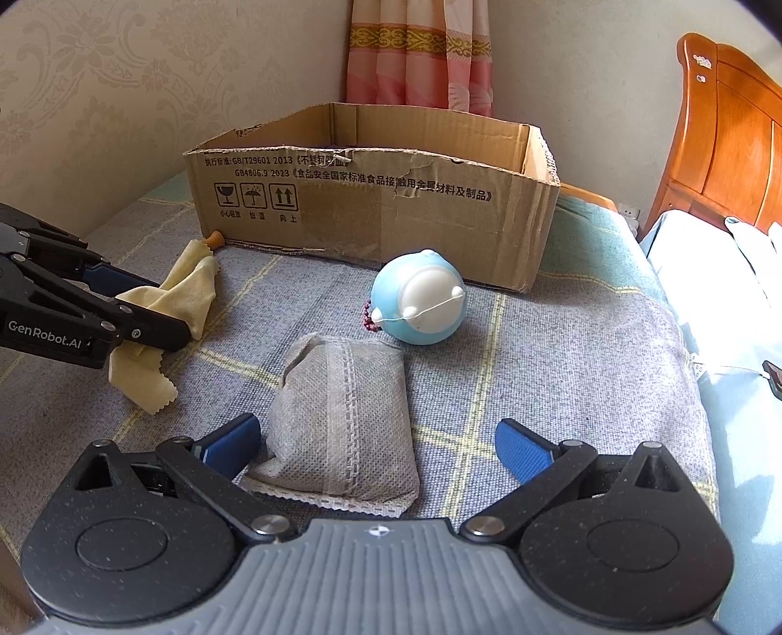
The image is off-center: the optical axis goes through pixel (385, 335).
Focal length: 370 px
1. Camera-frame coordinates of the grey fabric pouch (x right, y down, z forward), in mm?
(-14, 38, 130)
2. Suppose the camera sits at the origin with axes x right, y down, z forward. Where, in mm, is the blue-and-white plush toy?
(18, -17, 161)
